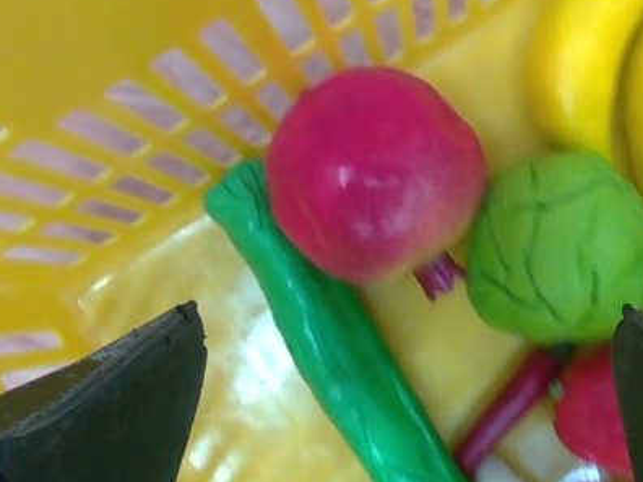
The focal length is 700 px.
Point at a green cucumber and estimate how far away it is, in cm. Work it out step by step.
Position in the image: (348, 365)
Edges: (335, 423), (406, 381)
Span in pixels = √((406 − 335)² + (423 − 381)²) = 82 px
True span ≈ 3.0 cm
Distance = focal length × true span ÷ span in pixels = 700 × 3.0 ÷ 82 = 25.6 cm
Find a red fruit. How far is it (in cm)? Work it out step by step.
Position in the image: (375, 177)
Edges: (270, 147), (478, 204)
Span in pixels = √((478 − 270)² + (204 − 147)²) = 216 px
True span ≈ 7.0 cm
Distance = focal length × true span ÷ span in pixels = 700 × 7.0 ÷ 216 = 22.7 cm
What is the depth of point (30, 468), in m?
0.08
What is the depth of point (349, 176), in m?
0.21
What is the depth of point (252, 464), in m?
0.28
